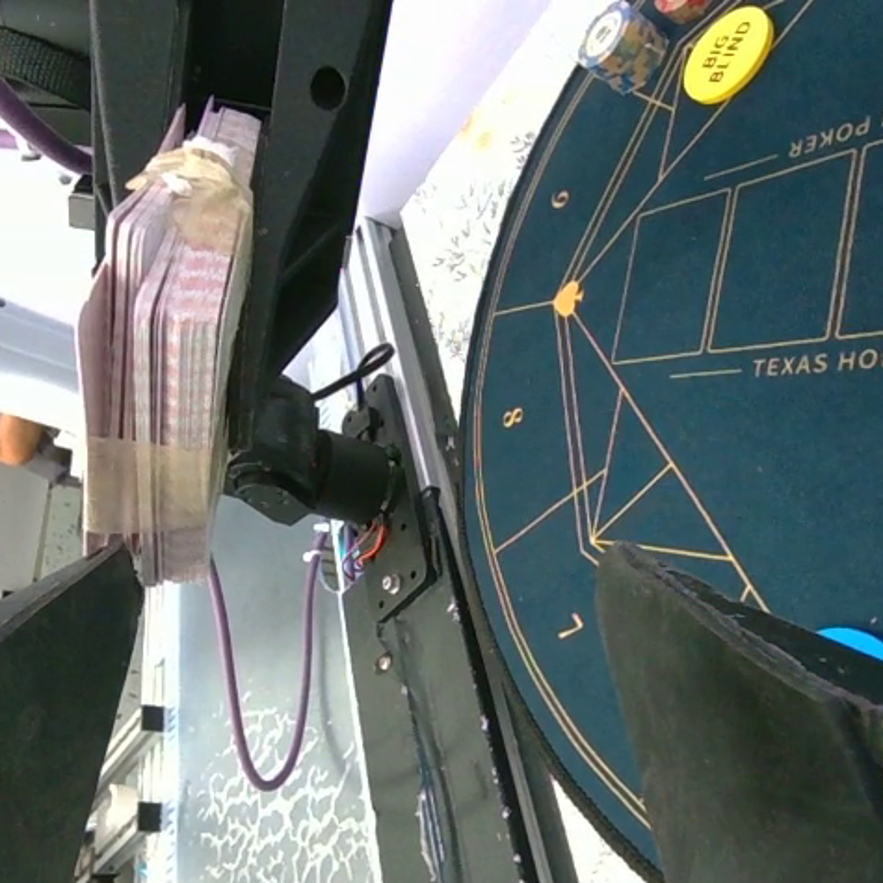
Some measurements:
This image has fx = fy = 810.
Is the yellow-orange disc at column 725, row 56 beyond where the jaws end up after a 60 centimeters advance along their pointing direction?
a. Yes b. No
b
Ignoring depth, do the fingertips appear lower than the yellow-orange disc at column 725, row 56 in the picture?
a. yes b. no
a
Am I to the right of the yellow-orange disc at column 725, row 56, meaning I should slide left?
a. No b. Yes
a
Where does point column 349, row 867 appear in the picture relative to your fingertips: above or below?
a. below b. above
a
